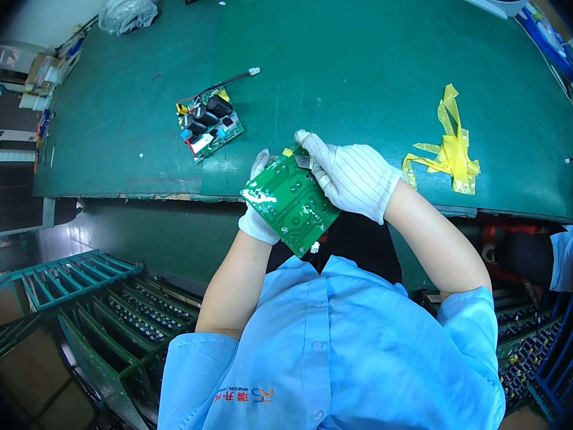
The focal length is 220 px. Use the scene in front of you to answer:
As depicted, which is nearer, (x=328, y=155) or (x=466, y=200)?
(x=328, y=155)

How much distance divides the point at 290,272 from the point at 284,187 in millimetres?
232

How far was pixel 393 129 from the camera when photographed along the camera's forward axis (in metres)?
0.33

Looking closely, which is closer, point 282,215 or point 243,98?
point 282,215

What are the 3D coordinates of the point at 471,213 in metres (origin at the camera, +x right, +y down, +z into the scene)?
(0.351, -0.004, 0.307)

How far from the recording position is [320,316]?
0.848ft

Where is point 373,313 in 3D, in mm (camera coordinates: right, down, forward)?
(112, 128, 249)

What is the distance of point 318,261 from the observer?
0.46m

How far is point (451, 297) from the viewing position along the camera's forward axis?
0.731 feet

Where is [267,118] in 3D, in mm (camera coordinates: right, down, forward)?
(-35, -176, 375)

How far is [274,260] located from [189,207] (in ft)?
3.03

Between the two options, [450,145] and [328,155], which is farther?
[450,145]

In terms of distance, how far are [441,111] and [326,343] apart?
0.43 meters

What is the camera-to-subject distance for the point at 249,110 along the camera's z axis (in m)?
0.38

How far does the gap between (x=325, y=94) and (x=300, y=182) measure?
0.618ft

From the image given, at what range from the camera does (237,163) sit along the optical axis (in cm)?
39.4

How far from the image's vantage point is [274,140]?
37.6cm

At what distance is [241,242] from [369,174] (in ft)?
0.67

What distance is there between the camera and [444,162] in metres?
0.31

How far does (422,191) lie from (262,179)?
0.895 ft

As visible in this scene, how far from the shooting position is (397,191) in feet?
0.77
